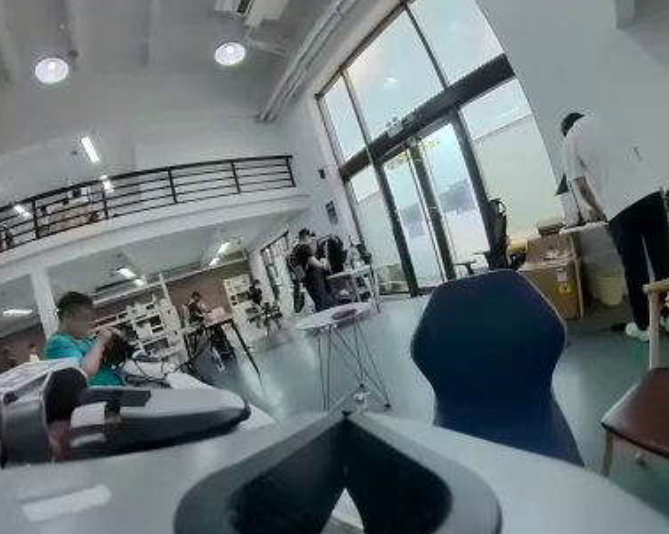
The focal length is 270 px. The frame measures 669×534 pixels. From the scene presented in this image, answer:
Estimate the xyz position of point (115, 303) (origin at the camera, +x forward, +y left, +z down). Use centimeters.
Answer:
(387.5, 377.1, 57.4)

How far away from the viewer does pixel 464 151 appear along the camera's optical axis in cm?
298.4

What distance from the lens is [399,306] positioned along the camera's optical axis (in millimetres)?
3773

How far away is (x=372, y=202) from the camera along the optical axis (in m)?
4.423

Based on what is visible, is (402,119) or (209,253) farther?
(209,253)

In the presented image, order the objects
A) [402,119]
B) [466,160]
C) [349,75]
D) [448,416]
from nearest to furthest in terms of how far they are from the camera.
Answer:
[448,416] < [466,160] < [402,119] < [349,75]

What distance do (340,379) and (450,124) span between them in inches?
129.50

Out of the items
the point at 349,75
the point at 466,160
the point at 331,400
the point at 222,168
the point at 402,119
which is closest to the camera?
the point at 331,400

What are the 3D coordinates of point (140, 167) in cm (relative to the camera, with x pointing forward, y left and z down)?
(409.4, 345.7, -181.9)

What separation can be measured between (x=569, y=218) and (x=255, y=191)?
478.6 centimetres

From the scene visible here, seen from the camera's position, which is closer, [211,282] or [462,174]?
[462,174]

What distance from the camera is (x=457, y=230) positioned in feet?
11.016

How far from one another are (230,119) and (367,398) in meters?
5.724

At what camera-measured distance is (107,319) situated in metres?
3.662

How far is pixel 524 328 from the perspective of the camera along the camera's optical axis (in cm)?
62.1

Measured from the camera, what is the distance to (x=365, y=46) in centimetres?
372.2

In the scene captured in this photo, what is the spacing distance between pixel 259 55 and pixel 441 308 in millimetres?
5908

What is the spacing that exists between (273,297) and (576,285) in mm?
4804

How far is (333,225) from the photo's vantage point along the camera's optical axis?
4.870 metres

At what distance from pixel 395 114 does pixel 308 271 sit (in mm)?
2716

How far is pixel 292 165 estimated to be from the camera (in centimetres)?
544.6

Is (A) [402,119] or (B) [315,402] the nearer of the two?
(B) [315,402]

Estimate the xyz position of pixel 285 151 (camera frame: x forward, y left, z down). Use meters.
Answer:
(5.538, 1.056, -2.511)
